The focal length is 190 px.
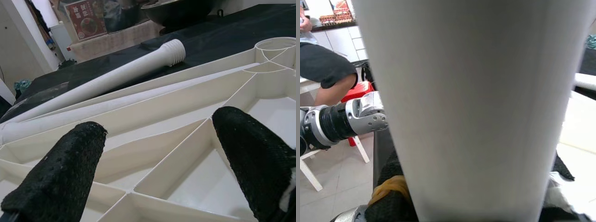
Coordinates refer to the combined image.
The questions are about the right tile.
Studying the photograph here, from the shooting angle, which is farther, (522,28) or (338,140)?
(338,140)

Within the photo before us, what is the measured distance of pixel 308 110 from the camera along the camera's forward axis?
0.948 ft

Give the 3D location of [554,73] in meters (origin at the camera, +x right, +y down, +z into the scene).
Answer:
(0.023, -0.008, 0.042)

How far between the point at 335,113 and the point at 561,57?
30.2cm

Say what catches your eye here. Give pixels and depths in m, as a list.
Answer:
- leg [471, 105]: 0.043 m

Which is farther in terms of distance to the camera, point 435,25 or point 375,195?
point 375,195

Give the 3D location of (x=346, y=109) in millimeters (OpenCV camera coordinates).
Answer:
(-149, 1, 271)

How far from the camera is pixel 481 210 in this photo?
0.06 m

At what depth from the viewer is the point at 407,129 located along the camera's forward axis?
2.02 inches

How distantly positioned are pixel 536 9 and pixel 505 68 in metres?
0.01

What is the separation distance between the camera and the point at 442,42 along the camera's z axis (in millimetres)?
37

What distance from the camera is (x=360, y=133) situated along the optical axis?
0.28m

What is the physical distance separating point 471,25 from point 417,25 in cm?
1.2

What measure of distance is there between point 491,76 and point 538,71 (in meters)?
0.01

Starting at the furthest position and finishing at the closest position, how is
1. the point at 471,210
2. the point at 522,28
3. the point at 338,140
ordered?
the point at 338,140, the point at 471,210, the point at 522,28

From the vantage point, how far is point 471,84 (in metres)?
0.04

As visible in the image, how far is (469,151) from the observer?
49 millimetres

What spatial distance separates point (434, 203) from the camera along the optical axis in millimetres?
60
